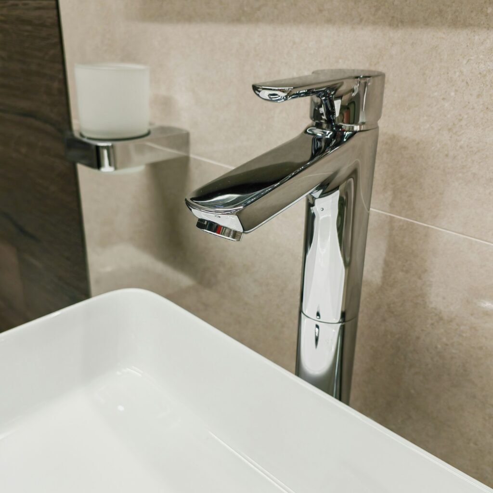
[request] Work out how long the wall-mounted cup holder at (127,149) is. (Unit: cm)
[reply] 11.8 cm
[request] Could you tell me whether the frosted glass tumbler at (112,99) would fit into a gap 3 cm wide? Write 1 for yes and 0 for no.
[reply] 0
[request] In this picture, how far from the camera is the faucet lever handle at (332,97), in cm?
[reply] 56.5 cm
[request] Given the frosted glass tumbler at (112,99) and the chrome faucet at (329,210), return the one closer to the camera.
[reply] the chrome faucet
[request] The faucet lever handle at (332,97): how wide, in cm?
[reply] 4.0 cm
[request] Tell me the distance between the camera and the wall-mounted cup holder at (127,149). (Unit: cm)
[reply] 77.2 cm
